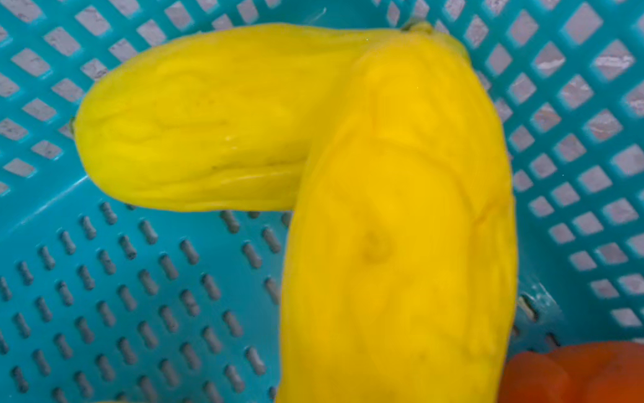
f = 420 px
Checking: how far is the surface at column 186, row 54 from my camera right now in metres?
0.109
Out of the surface at column 242, row 273 and the surface at column 244, row 180, which is closer in?
surface at column 244, row 180
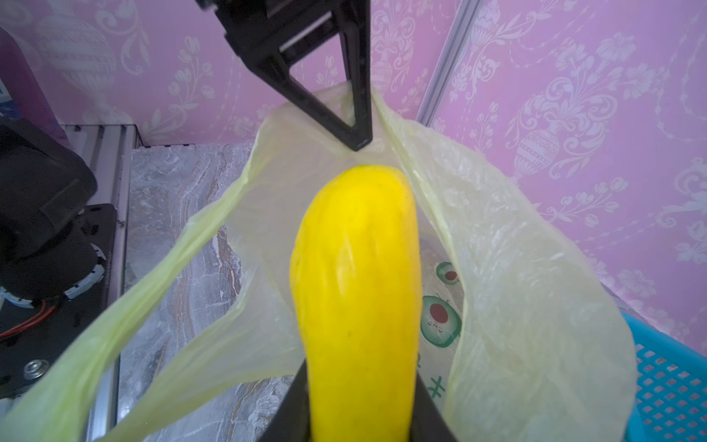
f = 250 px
Checking: how far is the surface at column 408, row 17 from my camera right now in metres?
0.572
Out of the surface at column 520, row 19 and the surface at column 609, row 231, which is closer in?
surface at column 609, row 231
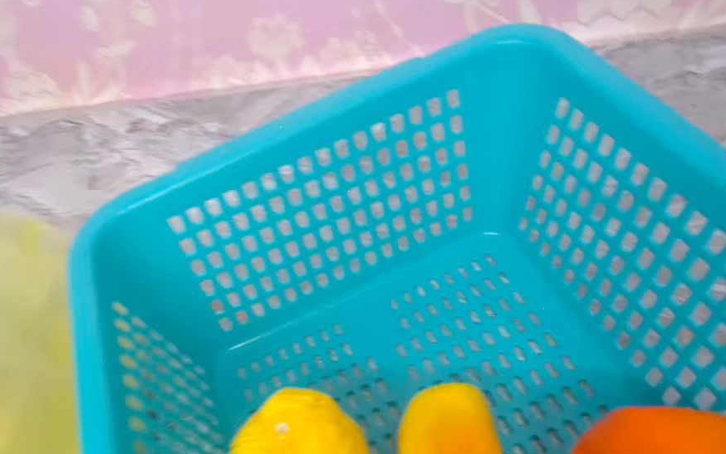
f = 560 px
Checking: how far is the surface at column 164, row 130 from my camera right now in metres?
0.504
Out of the surface at column 154, row 51 and the surface at column 180, row 342, which is closer in?
surface at column 180, row 342
